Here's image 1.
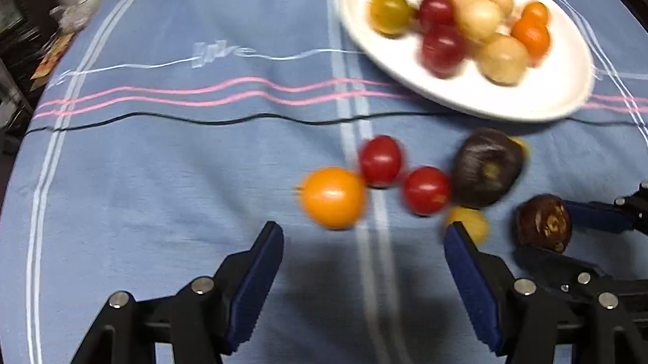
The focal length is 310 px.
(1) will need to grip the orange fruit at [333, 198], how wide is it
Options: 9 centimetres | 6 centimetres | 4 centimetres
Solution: 4 centimetres
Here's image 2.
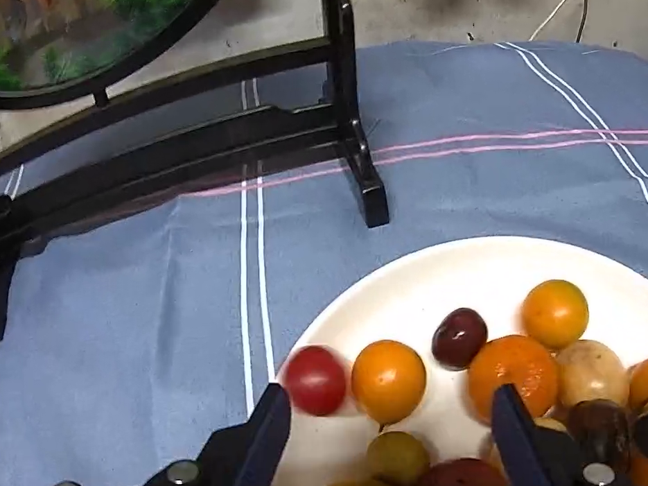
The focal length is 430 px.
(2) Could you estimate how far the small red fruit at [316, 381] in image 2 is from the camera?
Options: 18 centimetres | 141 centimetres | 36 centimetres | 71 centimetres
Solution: 18 centimetres
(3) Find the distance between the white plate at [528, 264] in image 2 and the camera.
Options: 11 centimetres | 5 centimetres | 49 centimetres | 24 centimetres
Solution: 24 centimetres
